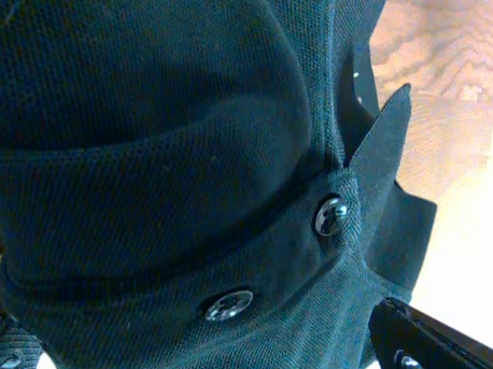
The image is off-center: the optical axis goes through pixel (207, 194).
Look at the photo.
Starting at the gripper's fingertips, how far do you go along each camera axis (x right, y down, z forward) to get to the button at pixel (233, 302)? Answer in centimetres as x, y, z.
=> 0.6, -0.9, -1.7
